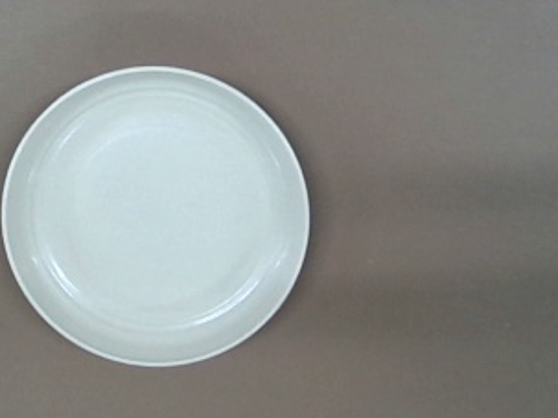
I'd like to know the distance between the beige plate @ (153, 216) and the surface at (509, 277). 24.7 centimetres
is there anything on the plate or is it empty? The plate is empty.
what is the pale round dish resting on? The dish is resting on a plain brownish surface.
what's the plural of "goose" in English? geese
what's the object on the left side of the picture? a round, pale plate
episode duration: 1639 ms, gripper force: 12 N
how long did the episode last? 1639 ms
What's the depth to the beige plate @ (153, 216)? 47.4 centimetres
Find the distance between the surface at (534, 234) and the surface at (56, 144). 32.8 centimetres
